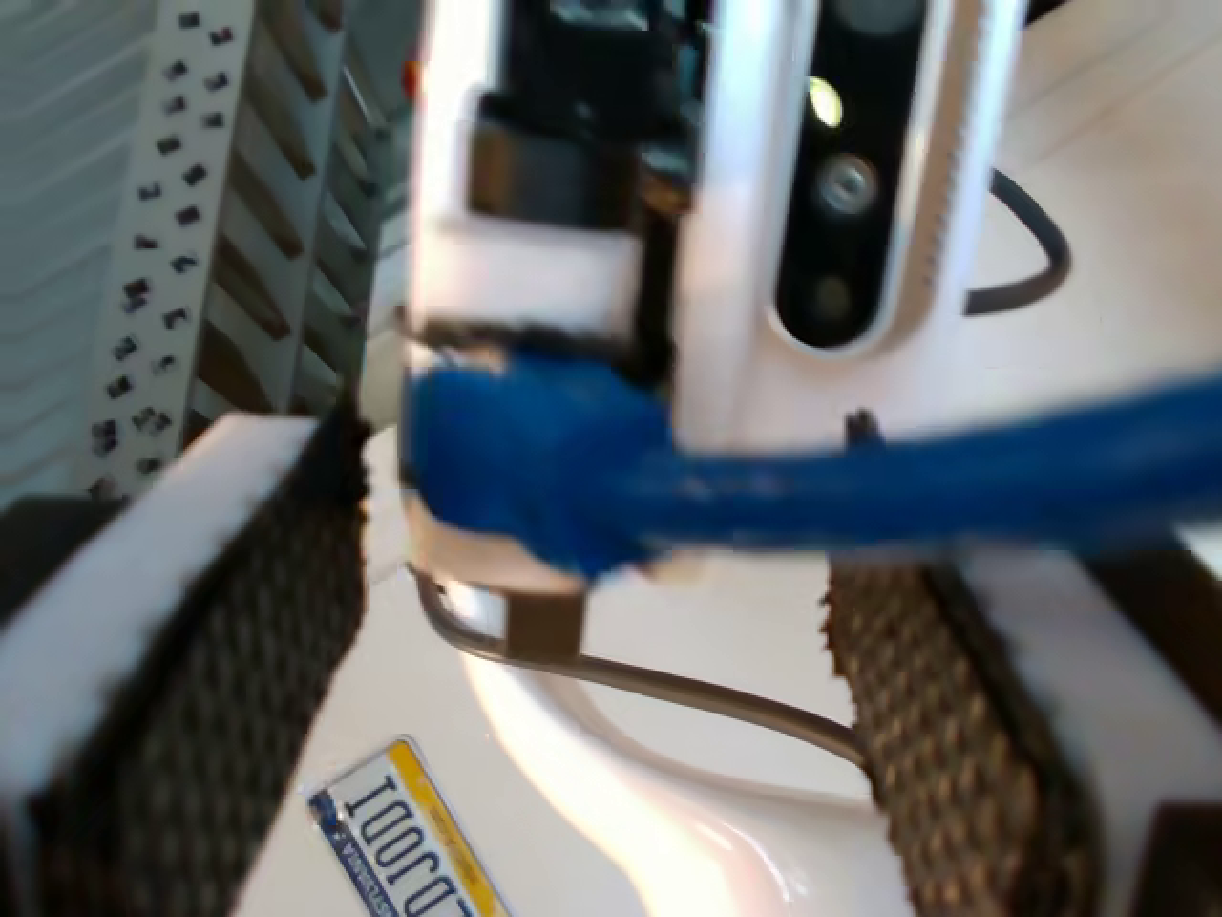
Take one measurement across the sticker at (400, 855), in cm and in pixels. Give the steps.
Real size: about 13.3 cm
Endpoints: (353, 883), (456, 824)
Apparent size = sqrt((456 - 353)^2 + (883 - 824)^2) = 119 px
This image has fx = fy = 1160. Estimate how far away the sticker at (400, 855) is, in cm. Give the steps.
Depth = focal length * real size / apparent size = 1160 * 13.3 / 119 = 129.6 cm
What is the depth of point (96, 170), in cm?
332.4
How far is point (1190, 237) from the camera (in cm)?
150.4
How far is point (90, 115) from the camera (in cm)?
331.9
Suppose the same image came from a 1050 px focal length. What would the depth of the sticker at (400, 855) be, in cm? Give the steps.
Depth = focal length * real size / apparent size = 1050 * 13.3 / 119 = 117.4 cm
